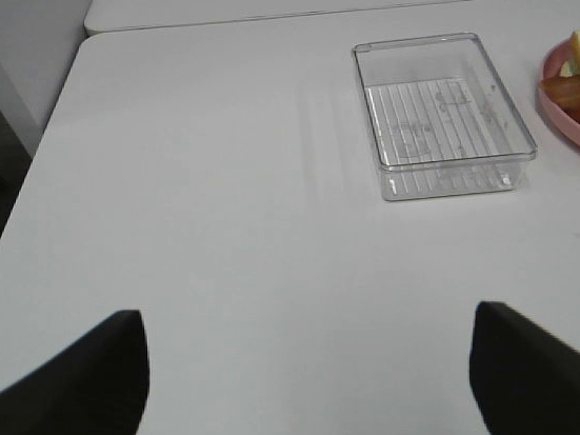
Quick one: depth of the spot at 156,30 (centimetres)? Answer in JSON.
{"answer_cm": 69}
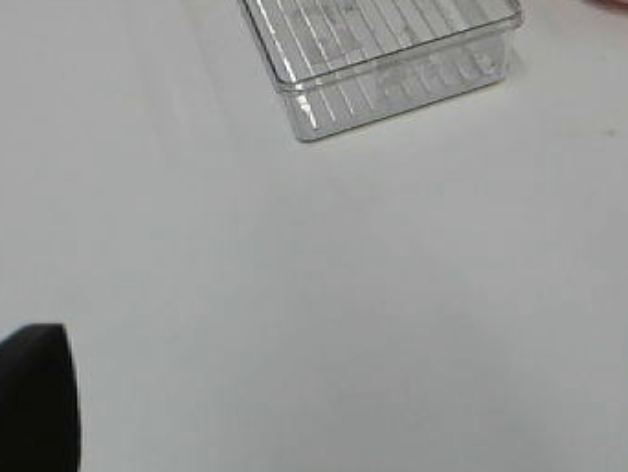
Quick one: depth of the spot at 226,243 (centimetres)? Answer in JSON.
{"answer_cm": 44}
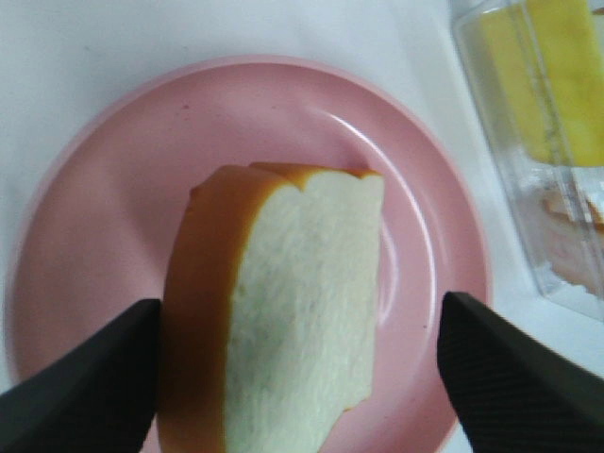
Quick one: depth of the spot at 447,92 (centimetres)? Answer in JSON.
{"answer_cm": 26}
